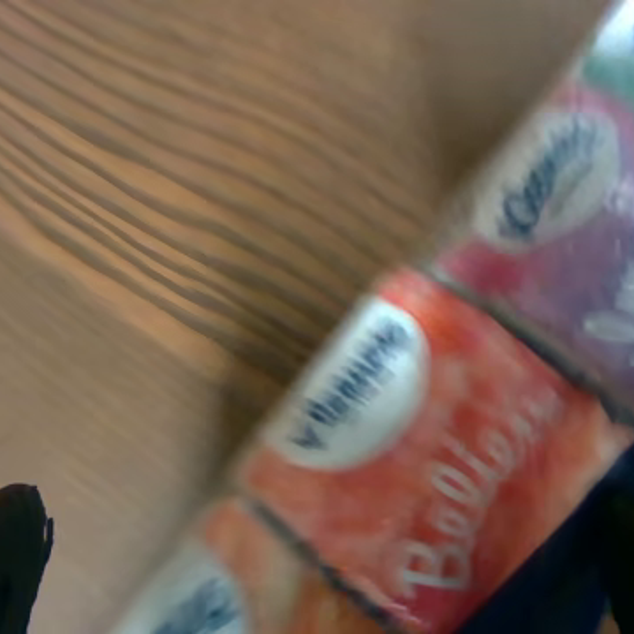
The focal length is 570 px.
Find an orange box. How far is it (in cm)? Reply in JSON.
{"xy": [434, 451], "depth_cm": 10.3}
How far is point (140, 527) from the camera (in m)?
0.166
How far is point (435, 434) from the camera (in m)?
0.104
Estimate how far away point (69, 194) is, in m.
0.199
